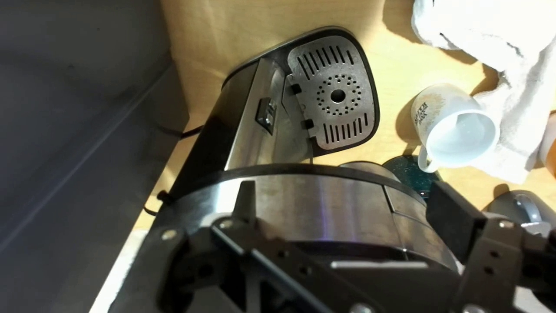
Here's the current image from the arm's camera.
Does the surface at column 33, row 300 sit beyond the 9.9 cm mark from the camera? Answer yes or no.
Yes
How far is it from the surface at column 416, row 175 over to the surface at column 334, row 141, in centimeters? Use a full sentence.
The straight-line distance between the surface at column 416, row 175 and the surface at column 334, row 141 is 12.0 cm.
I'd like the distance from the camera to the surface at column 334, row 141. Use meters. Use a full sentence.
From the viewpoint of this photo, the surface at column 334, row 141 is 0.451 m away.
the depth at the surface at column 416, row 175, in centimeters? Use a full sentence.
The surface at column 416, row 175 is at a depth of 43.2 cm.
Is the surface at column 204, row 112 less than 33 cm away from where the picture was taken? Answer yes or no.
No
